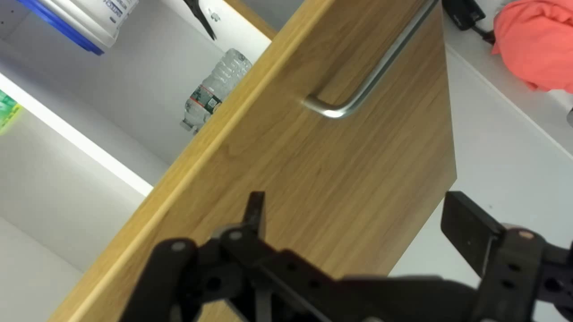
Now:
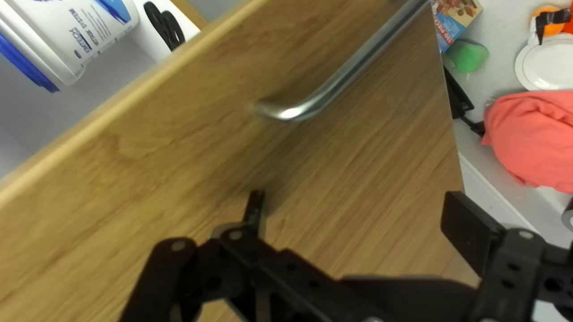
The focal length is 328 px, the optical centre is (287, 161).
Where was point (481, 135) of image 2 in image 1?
[492, 44]
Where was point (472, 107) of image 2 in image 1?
[483, 16]
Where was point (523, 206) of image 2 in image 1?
[533, 110]
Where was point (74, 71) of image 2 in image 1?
[112, 34]
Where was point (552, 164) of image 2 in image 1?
[558, 67]
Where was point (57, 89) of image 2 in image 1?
[102, 52]
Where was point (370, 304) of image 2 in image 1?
on the gripper
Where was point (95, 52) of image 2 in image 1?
[125, 15]
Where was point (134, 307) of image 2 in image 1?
on the gripper
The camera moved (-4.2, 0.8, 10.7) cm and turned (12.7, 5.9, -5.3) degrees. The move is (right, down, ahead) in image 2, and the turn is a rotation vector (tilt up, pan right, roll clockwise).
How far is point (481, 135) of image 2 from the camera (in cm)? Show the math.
Same point in image 1: (492, 44)
Lens distortion: small
Corrected for the turn = (492, 44) rotated by (-12.7, -5.9, 5.3) degrees = (446, 141)
Disparity in x = 446 − 481 = -35 px
Pixels from centre = 446 − 287 = 159 px
Depth = (focal length × move right − pixels from centre × move ahead) / disparity = (328 × (-4.2) − 159 × 10.7) / (-35) = (-1377.6 − 1701.3) / (-35) = -3078.9 / (-35) = 88.0 cm
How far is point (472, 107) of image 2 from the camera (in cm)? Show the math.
Same point in image 1: (483, 16)
Lens distortion: small
Corrected for the turn = (483, 16) rotated by (-12.7, -5.9, 5.3) degrees = (437, 116)
Disparity in x = 437 − 472 = -35 px
Pixels from centre = 437 − 287 = 150 px
Depth = (focal length × move right − pixels from centre × move ahead) / disparity = (328 × (-4.2) − 150 × 10.7) / (-35) = (-1377.6 − 1605) / (-35) = -2982.6 / (-35) = 85.2 cm
